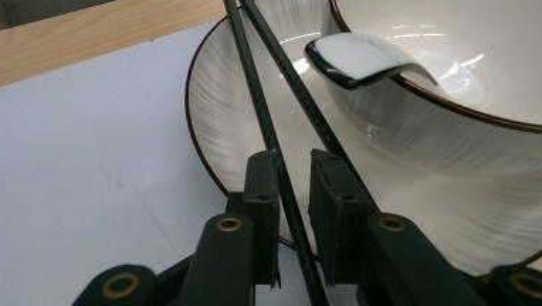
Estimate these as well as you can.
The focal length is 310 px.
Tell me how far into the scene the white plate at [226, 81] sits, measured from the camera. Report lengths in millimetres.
About 164 mm
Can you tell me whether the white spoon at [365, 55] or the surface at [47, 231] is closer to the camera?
The white spoon at [365, 55]
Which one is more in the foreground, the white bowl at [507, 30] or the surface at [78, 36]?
The white bowl at [507, 30]
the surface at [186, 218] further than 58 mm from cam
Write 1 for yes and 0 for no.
1
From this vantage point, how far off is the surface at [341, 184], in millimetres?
About 82 mm
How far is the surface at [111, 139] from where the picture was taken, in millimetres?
About 161 mm
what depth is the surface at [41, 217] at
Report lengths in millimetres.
About 136 mm
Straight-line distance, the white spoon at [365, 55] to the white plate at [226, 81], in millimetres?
About 102 mm
